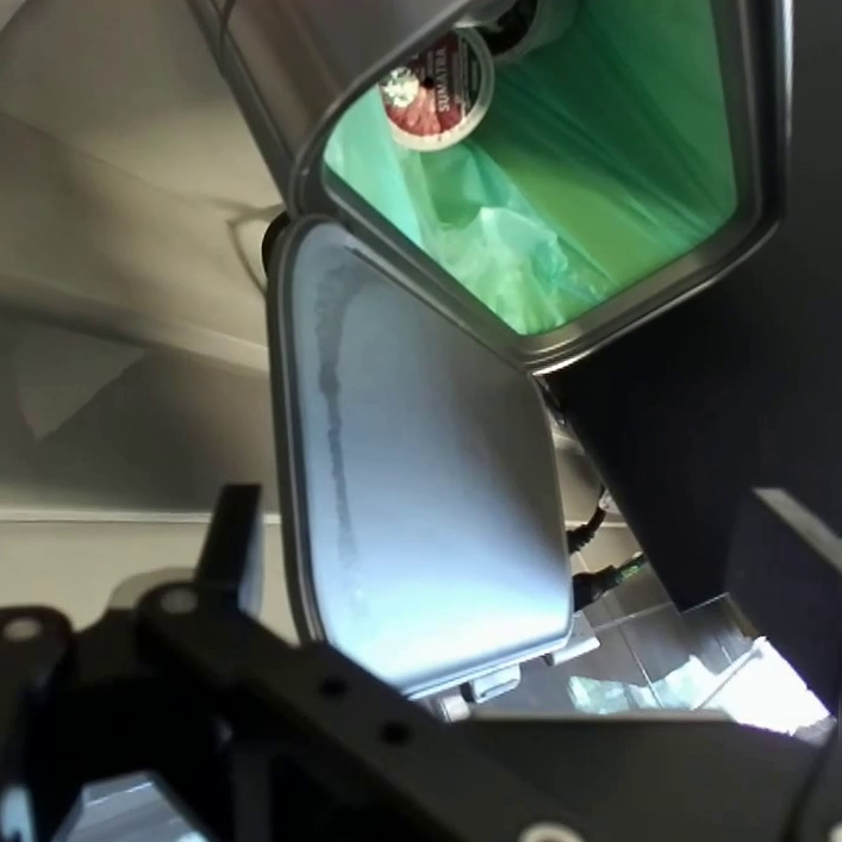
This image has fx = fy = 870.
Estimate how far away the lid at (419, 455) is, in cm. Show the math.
Physical size: about 10.5 cm
Endpoints: (407, 292), (437, 688)
Size in pixels = sqrt((437 - 407)^2 + (688 - 292)^2) = 397 px
Distance = focal length * physical size / size in pixels = 870 * 10.5 / 397 = 23.0 cm
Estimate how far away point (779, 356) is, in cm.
43.7
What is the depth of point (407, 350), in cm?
23.7
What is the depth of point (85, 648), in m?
0.112
